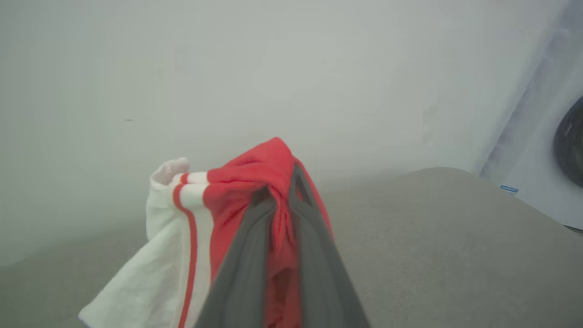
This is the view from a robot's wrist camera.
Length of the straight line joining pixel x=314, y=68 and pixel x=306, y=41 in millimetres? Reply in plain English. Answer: They're about 59 millimetres apart.
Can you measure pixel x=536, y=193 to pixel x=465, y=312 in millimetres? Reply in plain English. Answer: Best guess: 855 millimetres.
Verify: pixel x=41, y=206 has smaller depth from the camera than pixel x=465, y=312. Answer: no
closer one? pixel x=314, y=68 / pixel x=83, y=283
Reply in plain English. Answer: I'd say pixel x=83, y=283.
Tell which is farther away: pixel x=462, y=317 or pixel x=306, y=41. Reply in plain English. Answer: It's pixel x=306, y=41.
